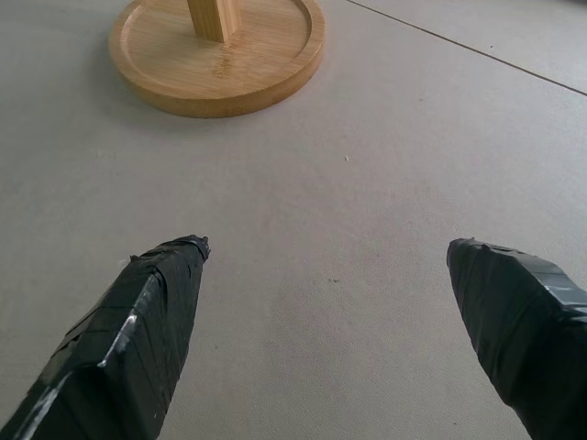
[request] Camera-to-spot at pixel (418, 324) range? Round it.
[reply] 14 centimetres
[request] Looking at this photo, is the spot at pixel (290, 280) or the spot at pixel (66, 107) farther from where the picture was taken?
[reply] the spot at pixel (66, 107)
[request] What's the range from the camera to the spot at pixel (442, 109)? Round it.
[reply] 20 centimetres
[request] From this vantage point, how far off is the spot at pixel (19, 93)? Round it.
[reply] 21 centimetres
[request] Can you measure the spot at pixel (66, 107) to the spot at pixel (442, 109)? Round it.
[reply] 21 centimetres
